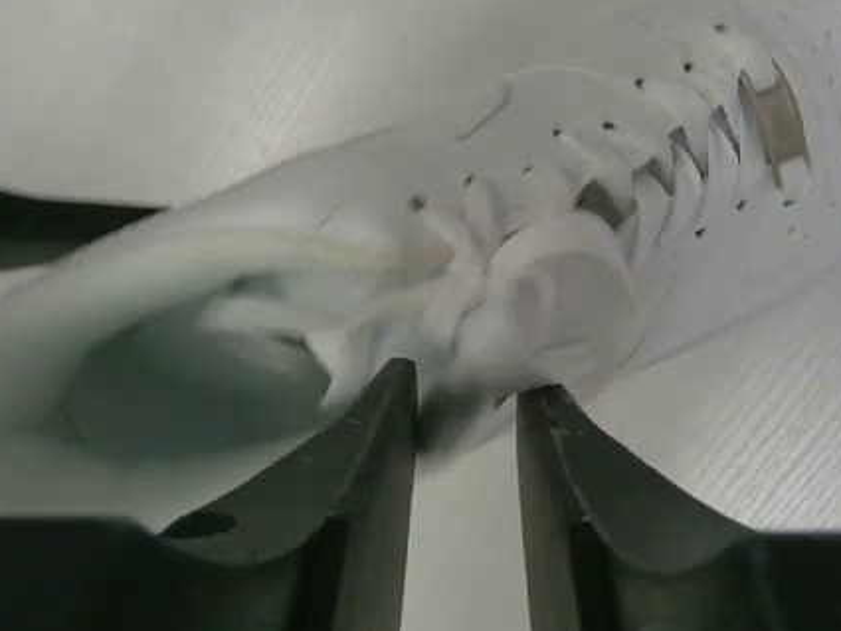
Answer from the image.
### Figure out whether the white sneaker lies left or right of the hand.
right

### After going 6 centimeters forward, am I still short of the white sneaker? Answer yes or no.
yes

